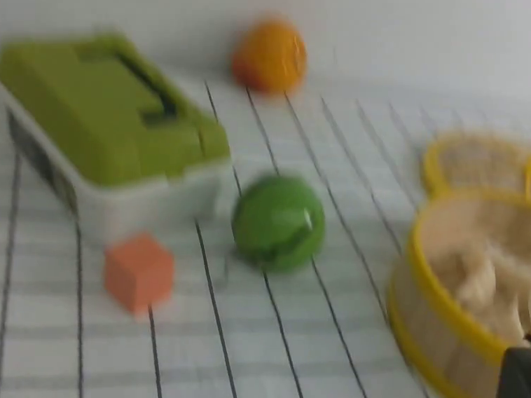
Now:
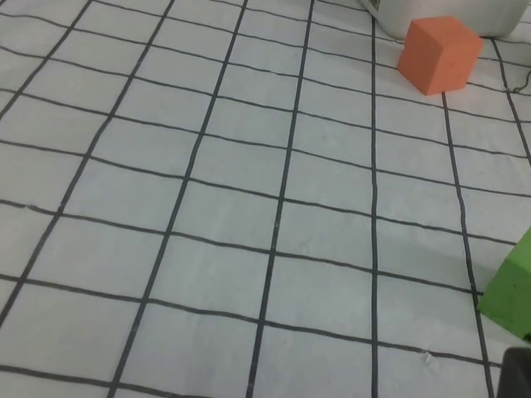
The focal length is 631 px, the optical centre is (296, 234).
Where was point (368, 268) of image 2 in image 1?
out of view
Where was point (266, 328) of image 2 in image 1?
out of view
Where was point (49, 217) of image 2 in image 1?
out of view
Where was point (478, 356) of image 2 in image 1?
out of view
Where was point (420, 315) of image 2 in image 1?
out of view
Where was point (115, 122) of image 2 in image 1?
out of view
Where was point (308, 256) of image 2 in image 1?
out of view
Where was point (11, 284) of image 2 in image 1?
out of view
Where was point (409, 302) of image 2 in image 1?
out of view
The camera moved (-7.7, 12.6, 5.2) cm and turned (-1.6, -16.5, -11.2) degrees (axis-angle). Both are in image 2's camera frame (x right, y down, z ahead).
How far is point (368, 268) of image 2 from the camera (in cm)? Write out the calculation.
Same point in image 1: out of view, so can't triangulate
Depth by eye: about 29.8 cm
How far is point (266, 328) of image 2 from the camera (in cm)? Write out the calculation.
Same point in image 1: out of view, so can't triangulate
Depth by eye: about 26.2 cm
